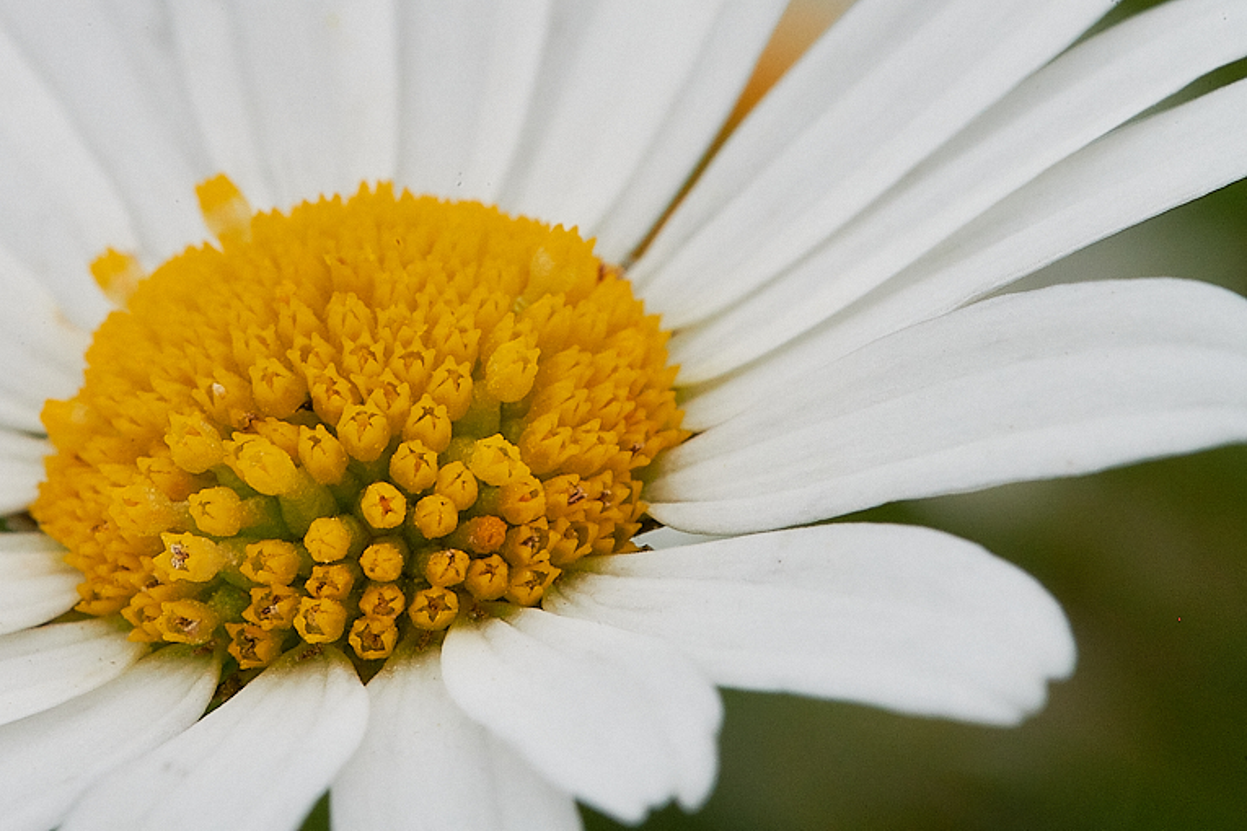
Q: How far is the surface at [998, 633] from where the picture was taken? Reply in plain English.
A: Relative to the camera, the surface at [998, 633] sits at a depth of 6.0 cm.
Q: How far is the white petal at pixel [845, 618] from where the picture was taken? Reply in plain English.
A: Relative to the camera, the white petal at pixel [845, 618] sits at a depth of 6.3 cm.
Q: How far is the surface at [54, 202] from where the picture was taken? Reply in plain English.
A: Relative to the camera, the surface at [54, 202] sits at a depth of 9.3 cm.
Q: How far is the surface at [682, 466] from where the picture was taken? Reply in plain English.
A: Relative to the camera, the surface at [682, 466] sits at a depth of 7.7 cm.
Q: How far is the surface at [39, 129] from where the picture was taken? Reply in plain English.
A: Relative to the camera, the surface at [39, 129] sits at a depth of 9.4 cm.
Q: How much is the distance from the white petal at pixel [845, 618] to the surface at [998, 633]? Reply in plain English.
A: Straight-line distance, the white petal at pixel [845, 618] to the surface at [998, 633]: 0.4 cm.
